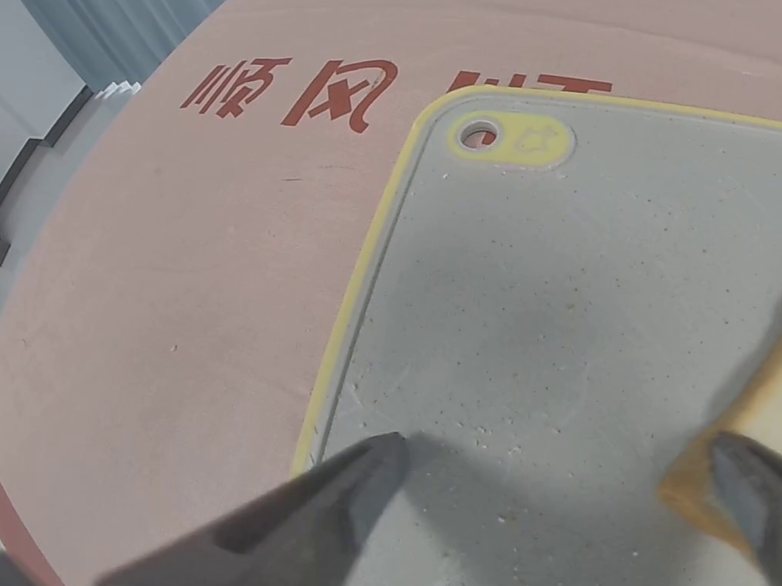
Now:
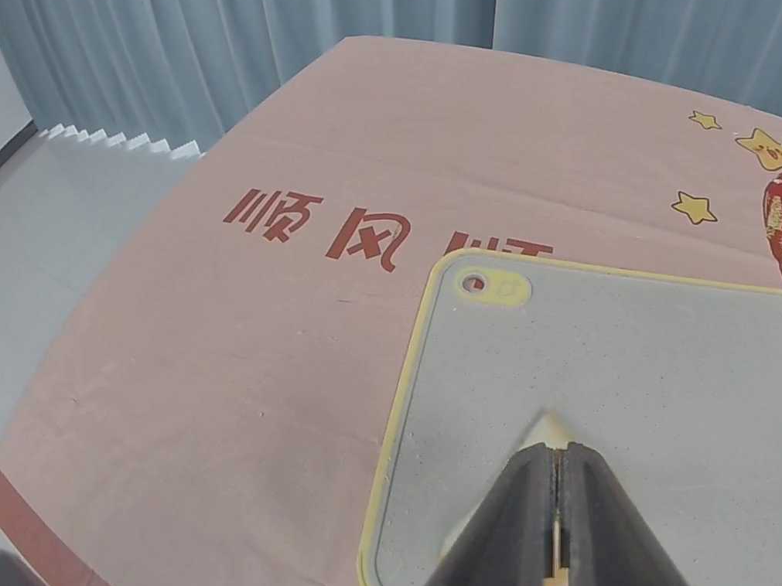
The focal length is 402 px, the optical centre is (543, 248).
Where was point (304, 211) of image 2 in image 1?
[267, 77]
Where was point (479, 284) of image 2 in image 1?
[489, 137]
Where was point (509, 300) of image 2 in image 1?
[535, 157]
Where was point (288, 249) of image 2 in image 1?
[240, 124]
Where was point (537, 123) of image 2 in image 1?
out of view
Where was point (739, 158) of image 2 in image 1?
out of view
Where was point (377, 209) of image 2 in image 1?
[356, 58]
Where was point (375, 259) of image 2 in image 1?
[343, 118]
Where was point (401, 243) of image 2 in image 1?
[380, 94]
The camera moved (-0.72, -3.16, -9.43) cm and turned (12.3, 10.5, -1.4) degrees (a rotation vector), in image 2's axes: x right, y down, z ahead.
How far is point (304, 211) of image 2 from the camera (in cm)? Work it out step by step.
In image 1: (267, 77)
Lens distortion: too large to triangulate
Estimated depth ≈ 25.9 cm
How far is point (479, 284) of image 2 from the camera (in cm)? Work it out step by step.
In image 1: (489, 137)
Lens distortion: small
Corrected for the turn = (489, 137) rotated by (-12.3, -10.5, 1.4) degrees = (416, 221)
Disparity in x = 416 - 479 = -63 px
Pixels from centre = 416 - 543 = -127 px
Depth = (focal length * move right - pixels from centre * move ahead) / disparity = (402 * (-0.72) - (-127) * (-9.43)) / (-63) = (-289.44 - 1197.61) / (-63) = -1487.05 / (-63) = 23.6 cm
